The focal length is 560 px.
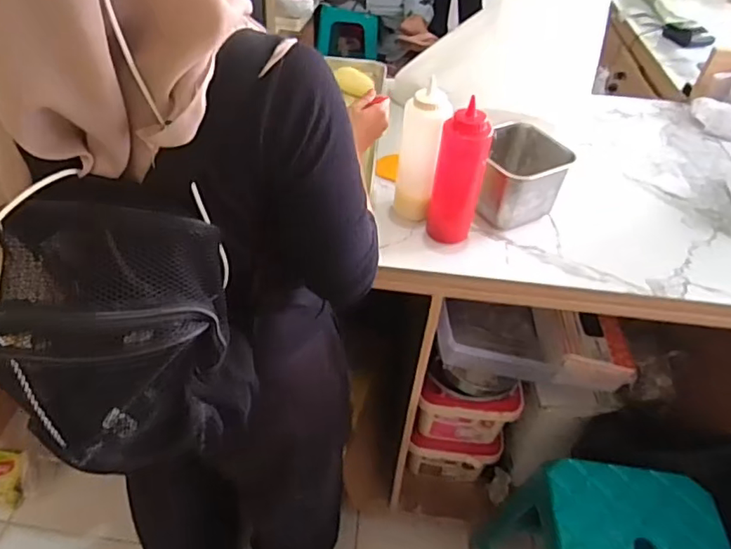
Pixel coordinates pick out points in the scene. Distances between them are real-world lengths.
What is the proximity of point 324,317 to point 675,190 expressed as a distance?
66.6 centimetres

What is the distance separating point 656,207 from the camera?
0.966 meters

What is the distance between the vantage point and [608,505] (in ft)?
3.116

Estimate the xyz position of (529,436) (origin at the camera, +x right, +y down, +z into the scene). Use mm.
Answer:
(336, 332, 1247)

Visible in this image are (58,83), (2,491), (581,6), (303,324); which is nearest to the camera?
(58,83)

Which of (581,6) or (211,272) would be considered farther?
(581,6)

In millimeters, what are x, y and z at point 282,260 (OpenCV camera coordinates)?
(-88, -16, 584)

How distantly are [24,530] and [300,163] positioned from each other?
1243 millimetres

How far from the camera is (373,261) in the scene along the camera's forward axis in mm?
630

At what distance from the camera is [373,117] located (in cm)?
80.1

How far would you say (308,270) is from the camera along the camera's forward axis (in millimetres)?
597

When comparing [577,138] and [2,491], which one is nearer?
[577,138]

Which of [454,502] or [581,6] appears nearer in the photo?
[581,6]

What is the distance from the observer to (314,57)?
0.470 metres

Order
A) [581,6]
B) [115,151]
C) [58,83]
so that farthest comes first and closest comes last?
[581,6], [115,151], [58,83]

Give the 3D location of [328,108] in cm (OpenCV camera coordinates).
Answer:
(-3.2, -14.3, 47.1)

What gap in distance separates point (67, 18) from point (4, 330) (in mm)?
272

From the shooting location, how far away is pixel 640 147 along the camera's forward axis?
1.121m

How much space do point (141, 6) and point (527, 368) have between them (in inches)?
34.12

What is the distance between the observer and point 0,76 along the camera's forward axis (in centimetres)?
38.0

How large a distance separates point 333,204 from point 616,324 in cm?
75.9

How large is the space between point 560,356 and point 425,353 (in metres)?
0.283

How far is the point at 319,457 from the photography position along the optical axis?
0.869 meters
